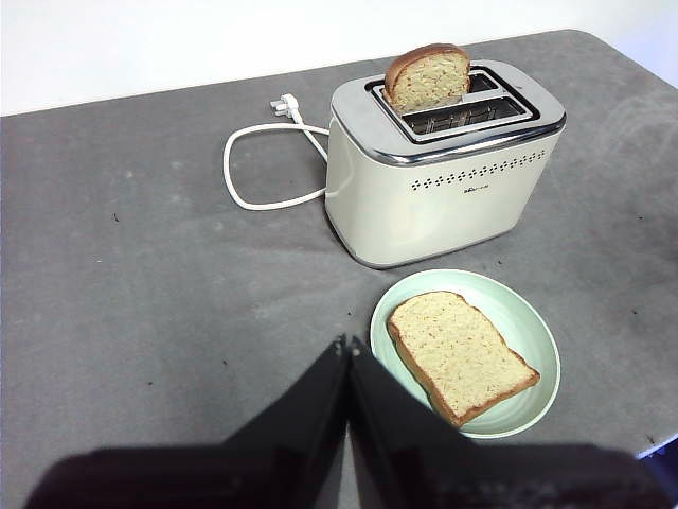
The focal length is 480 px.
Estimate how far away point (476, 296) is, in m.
0.55
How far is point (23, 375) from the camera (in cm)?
47.4
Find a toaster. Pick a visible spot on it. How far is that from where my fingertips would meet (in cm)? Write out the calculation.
Where the fingertips would meet: at (346, 352), depth ≈ 13.3 cm
Toaster: at (429, 182), depth ≈ 48.5 cm
Ahead = object depth − fingertip depth = 48.5 − 13.3 = 35.2 cm
Right of the fingertips ≈ 8.3 cm
Down from the fingertips ≈ -10.0 cm
Straight-line distance = √(ahead² + right² + down²) = √(35.2² + 8.3² + (-10.0)²) = 37.5 cm
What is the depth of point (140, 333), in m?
0.51
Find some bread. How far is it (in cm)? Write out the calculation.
Pixel: (448, 344)
Edge pixels: (422, 295), (495, 404)
Apparent size = √((495 − 422)² + (404 − 295)²) = 131 px
Actual size ≈ 13.6 cm
Depth = focal length × actual size ÷ apparent size = 480 × 13.6 ÷ 131 = 49.8 cm
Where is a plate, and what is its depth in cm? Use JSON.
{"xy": [525, 333], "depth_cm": 51.7}
